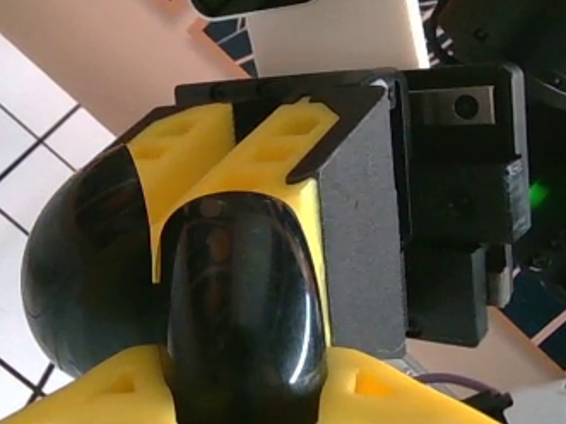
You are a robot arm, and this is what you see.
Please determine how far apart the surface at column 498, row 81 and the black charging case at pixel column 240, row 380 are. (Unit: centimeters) 11.3 cm
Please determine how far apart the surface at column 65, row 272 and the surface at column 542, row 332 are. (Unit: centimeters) 72.8 cm
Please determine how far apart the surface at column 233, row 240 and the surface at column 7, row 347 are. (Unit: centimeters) 34.1 cm
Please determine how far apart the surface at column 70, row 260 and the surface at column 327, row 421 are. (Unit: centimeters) 6.2 cm
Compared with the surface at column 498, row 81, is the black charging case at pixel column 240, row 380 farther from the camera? no
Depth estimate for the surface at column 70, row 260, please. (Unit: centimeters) I'd estimate 11.8 cm.
